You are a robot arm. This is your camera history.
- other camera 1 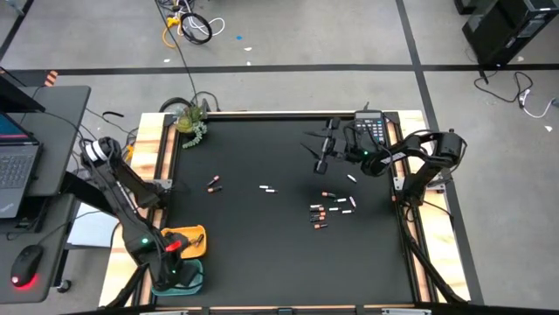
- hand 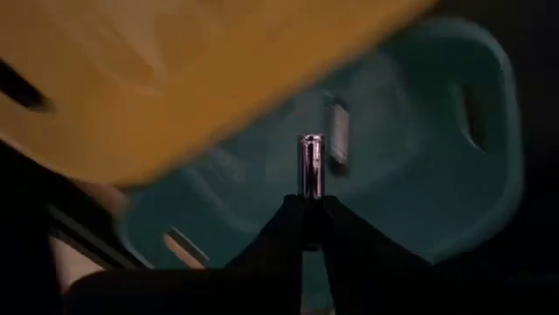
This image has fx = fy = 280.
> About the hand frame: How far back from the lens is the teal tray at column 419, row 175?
16.6 cm
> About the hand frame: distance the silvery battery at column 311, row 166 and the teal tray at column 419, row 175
9.0 cm
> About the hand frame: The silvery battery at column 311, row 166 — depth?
11.0 cm
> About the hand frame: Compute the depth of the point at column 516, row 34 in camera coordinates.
15.8 cm
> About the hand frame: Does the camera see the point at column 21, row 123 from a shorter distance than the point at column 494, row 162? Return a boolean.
true
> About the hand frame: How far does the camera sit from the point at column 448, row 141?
15.1 cm
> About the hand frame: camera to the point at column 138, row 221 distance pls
14.0 cm
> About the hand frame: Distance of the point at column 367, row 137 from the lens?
18.1 cm
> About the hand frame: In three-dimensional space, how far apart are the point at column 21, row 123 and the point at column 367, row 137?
16.8 cm
